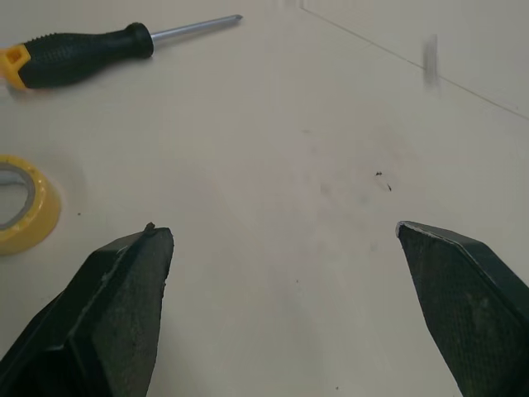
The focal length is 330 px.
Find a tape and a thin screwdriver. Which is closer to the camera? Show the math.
Tape: at (34, 222), depth: about 14.7 cm
Thin screwdriver: at (55, 59), depth: about 18.2 cm
Depths: 14.7 < 18.2
Closer to the camera: tape
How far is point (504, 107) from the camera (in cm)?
23.5
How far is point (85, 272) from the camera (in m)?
0.065
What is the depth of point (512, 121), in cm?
23.0
